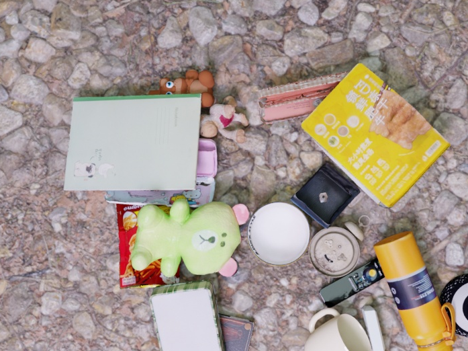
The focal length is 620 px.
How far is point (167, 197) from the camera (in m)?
1.121
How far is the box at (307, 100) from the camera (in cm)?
115.7
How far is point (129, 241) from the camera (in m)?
1.139
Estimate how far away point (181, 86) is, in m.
1.129
